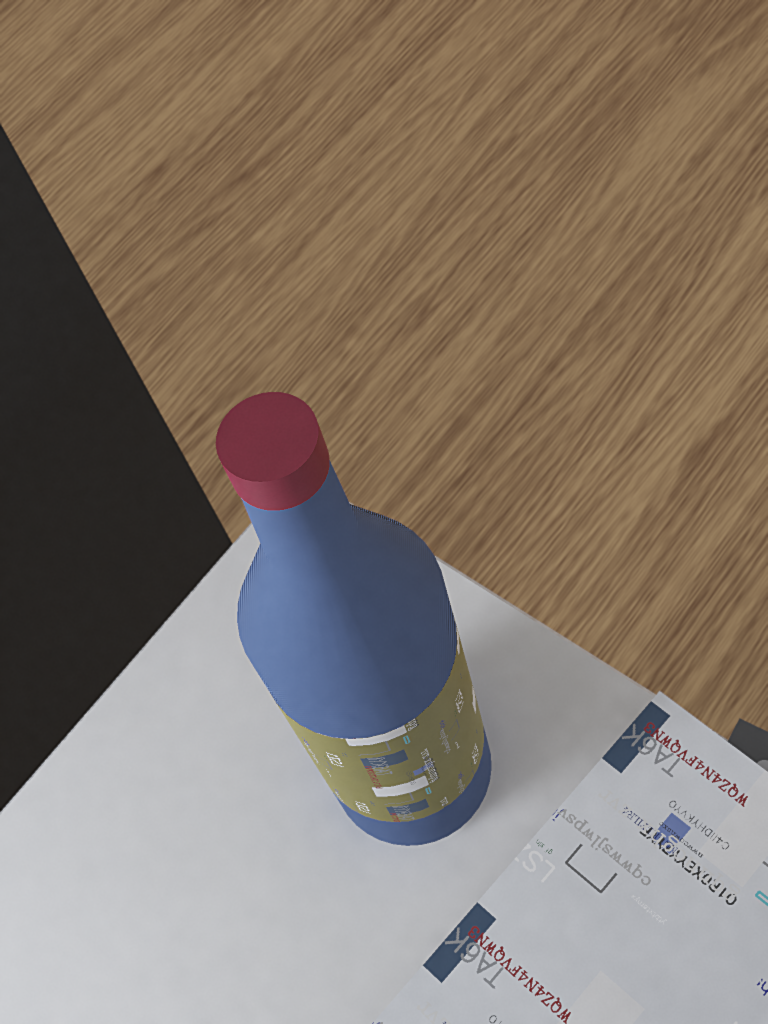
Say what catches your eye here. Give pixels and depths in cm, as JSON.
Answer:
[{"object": "bottle", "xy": [353, 633], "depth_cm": 45.3}]

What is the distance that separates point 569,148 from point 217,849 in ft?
4.86

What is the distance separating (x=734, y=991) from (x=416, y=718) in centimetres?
19.3

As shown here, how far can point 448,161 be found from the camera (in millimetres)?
1946

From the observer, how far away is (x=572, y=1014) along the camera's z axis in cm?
57.4

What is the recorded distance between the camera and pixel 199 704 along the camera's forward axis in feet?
2.24

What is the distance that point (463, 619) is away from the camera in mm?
683

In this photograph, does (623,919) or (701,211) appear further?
(701,211)

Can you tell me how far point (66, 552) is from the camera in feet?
2.85

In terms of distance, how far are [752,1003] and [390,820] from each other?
167mm

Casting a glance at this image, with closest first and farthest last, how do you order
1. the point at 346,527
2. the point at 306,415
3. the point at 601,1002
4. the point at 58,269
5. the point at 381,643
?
1. the point at 306,415
2. the point at 346,527
3. the point at 381,643
4. the point at 601,1002
5. the point at 58,269

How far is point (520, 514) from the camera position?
1.66 meters

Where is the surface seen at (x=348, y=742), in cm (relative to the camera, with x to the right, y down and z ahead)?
(-1.3, 8.5, 50.7)

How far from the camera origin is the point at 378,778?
54.4 centimetres

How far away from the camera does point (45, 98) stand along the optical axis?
2.14 metres

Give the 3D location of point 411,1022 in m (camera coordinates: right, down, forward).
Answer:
(0.012, 0.217, 0.582)

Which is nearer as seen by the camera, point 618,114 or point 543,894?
point 543,894

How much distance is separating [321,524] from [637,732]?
271 mm
